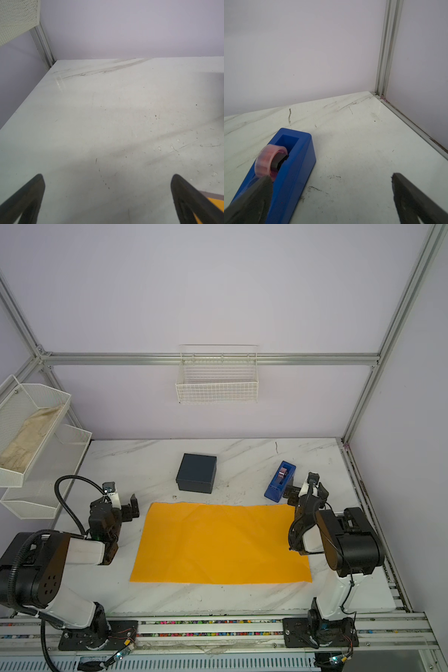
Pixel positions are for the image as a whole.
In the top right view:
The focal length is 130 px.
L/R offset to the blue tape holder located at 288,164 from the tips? Around 5.0 centimetres left.
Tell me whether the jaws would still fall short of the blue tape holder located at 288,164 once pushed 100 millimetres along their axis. no
